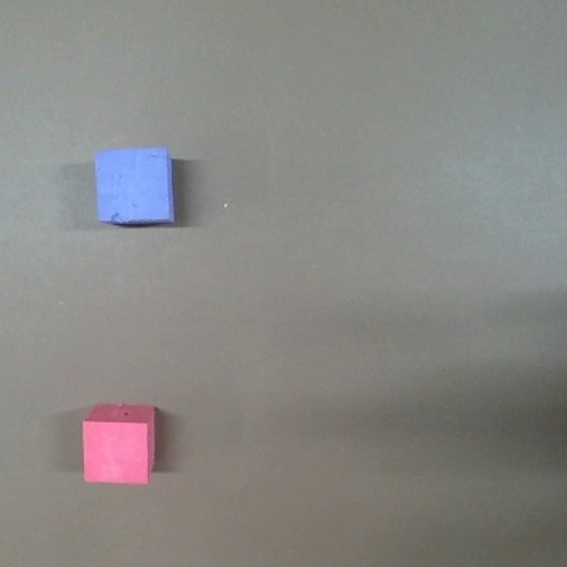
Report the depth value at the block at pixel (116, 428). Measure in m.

Approximately 0.563 metres.

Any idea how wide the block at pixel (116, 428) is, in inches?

Approximately 2.6 inches.

